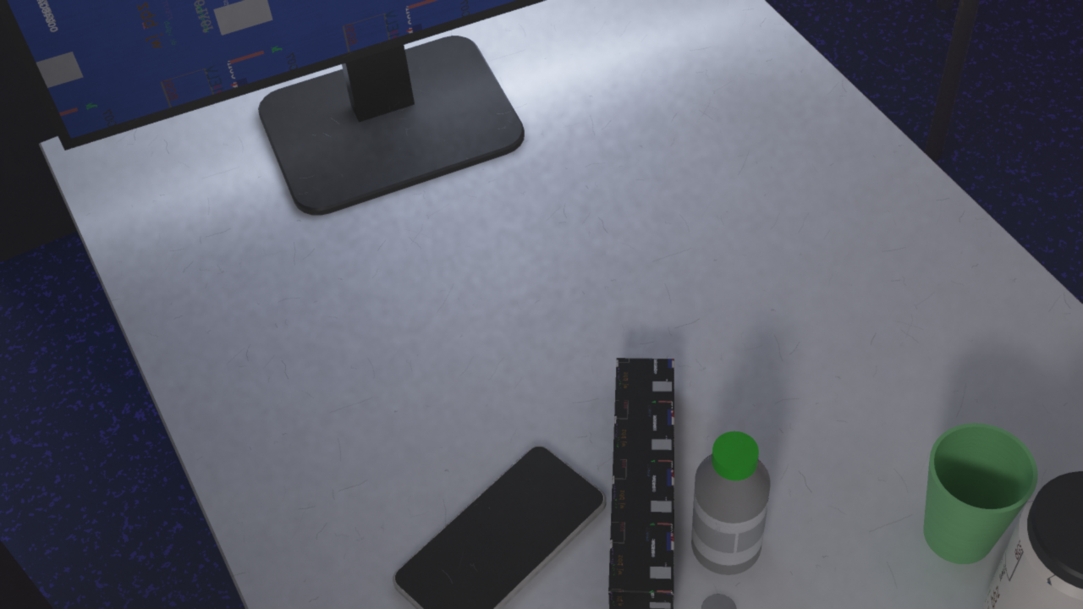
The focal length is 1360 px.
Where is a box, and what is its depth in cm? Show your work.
Pixel: (643, 486)
Endpoints: (612, 483), (673, 483)
Span in pixels = 673 − 612 = 61 px
Physical span ≈ 4.4 cm
Depth = focal length × physical span ÷ span in pixels = 1360 × 4.4 ÷ 61 = 98.1 cm
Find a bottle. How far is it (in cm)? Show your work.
Pixel: (730, 505)
Endpoints: (694, 499), (767, 506)
Span in pixels = √((767 − 694)² + (506 − 499)²) = 73 px
Physical span ≈ 4.9 cm
Depth = focal length × physical span ÷ span in pixels = 1360 × 4.9 ÷ 73 = 91.3 cm
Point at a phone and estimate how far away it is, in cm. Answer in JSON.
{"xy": [502, 536], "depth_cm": 98.8}
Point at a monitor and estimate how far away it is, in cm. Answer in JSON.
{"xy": [272, 43], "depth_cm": 114.6}
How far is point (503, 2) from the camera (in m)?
1.21
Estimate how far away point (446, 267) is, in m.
1.16
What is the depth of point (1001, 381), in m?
1.05
